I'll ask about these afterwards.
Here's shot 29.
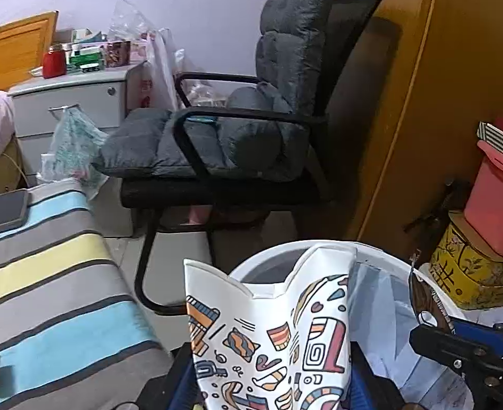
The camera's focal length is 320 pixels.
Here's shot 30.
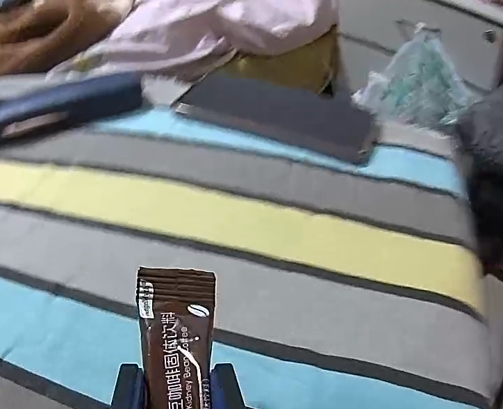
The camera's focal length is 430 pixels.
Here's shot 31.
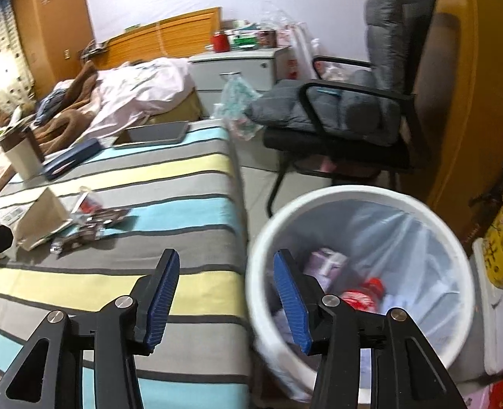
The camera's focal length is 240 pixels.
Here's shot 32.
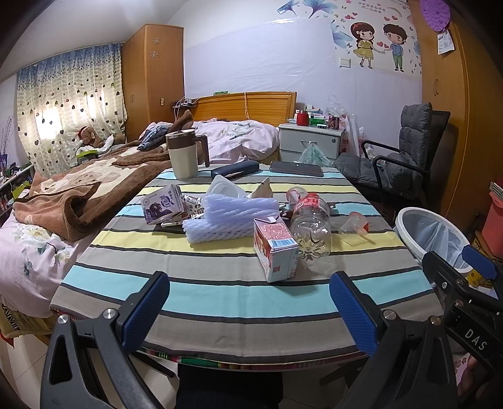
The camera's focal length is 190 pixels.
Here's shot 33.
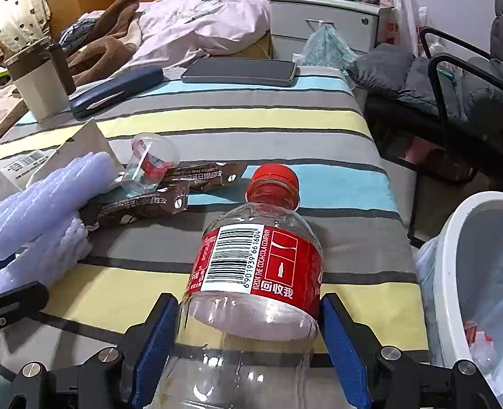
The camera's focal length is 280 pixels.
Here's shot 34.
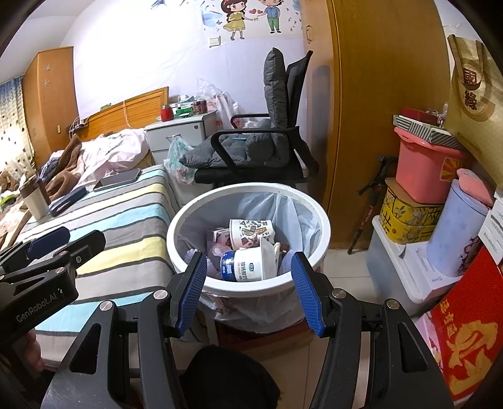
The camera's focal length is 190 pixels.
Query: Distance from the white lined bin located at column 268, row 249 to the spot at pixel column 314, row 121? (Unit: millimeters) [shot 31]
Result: 403
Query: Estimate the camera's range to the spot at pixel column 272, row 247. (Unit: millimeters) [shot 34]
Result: 256
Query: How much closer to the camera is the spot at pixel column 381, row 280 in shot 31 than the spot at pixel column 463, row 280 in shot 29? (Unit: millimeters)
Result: 319
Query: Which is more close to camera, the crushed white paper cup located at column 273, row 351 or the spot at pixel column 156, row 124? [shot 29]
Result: crushed white paper cup located at column 273, row 351
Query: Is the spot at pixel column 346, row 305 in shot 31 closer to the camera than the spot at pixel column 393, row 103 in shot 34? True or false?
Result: true
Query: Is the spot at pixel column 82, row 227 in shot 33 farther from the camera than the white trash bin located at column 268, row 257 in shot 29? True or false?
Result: false
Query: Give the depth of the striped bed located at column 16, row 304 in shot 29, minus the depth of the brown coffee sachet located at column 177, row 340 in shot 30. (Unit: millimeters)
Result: 88
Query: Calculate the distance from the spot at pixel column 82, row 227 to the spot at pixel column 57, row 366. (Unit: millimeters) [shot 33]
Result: 96
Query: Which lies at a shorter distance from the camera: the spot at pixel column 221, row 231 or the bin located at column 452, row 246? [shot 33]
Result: spot at pixel column 221, row 231
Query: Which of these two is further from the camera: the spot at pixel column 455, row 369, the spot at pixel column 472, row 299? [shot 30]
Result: spot at pixel column 472, row 299
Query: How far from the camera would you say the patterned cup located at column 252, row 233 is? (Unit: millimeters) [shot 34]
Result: 344
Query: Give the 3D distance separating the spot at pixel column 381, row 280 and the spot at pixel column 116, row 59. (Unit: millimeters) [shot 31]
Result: 2102
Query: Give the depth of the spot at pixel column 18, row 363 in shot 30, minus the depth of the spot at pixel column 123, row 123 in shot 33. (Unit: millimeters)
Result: -141
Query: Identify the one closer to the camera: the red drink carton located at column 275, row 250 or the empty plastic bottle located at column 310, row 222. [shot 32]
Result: red drink carton
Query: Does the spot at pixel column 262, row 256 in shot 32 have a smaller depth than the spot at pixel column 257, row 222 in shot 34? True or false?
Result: true
